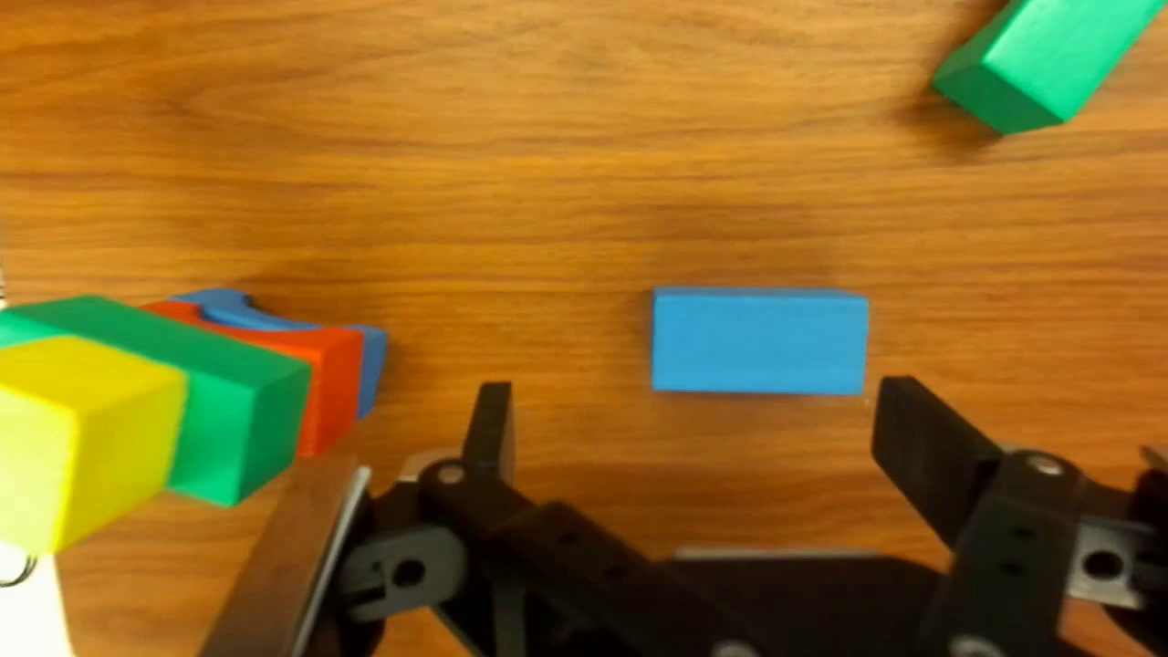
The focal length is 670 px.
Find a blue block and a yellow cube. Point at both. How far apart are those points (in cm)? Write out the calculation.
Blue block: at (744, 338), depth ~ 19.0 cm
Yellow cube: at (91, 400), depth ~ 12.2 cm
Gap across the image ~ 13.6 cm
Depth gap = 19.0 - 12.2 = 6.8 cm
Distance = sqrt(gap across the image**2 + depth gap**2) = sqrt(13.6**2 + 6.8**2) = 15.2 cm
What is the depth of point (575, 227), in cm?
22.9
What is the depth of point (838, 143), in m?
0.217
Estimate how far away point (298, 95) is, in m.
0.227
